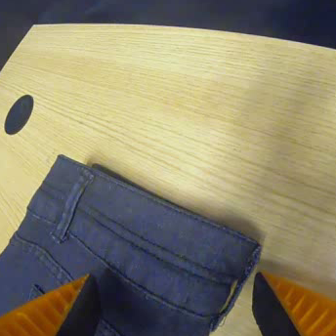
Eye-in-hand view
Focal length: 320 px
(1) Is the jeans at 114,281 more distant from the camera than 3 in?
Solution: yes
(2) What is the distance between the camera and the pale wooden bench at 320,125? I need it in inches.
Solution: 6.9 in
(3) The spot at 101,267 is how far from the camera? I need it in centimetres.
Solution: 18.2 cm
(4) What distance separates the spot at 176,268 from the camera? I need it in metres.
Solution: 0.164 m
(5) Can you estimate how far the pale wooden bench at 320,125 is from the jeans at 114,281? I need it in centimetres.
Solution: 16.4 cm
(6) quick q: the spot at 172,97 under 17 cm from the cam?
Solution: no
